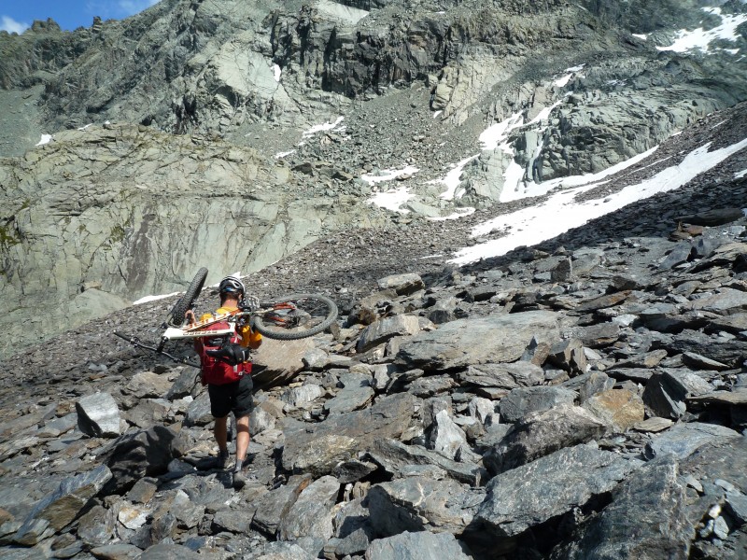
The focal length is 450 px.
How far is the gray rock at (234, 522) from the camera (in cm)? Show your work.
Opposite edges: (212, 520), (251, 522)
Actual size ~ 36.8 cm
Size in the image = sqrt((251 - 212)**2 + (522 - 520)**2) = 39 px
Distance = focal length * actual size / size in the image = 450 * 36.8 / 39 = 424.6 cm
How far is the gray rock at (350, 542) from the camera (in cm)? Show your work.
Opposite edges: (336, 554), (370, 534)
Actual size ~ 30.7 cm
Size in the image = sqrt((370 - 336)**2 + (554 - 534)**2) = 39 px
Distance = focal length * actual size / size in the image = 450 * 30.7 / 39 = 354.2 cm
